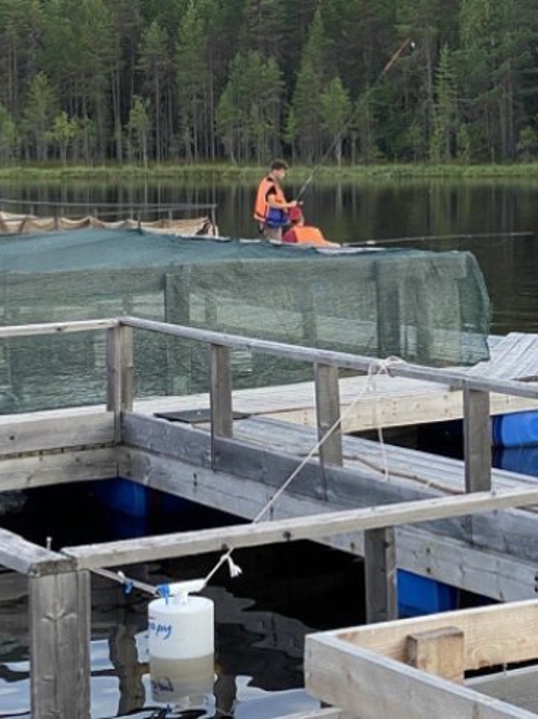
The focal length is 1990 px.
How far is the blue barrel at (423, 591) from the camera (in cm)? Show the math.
Edge pixels: (397, 593), (457, 593)
Actual size ≈ 34.0 cm
Size in the image = 457 − 397 = 60 px
Depth = focal length × actual size ÷ size in the image = 1990 × 34.0 ÷ 60 = 1127.7 cm
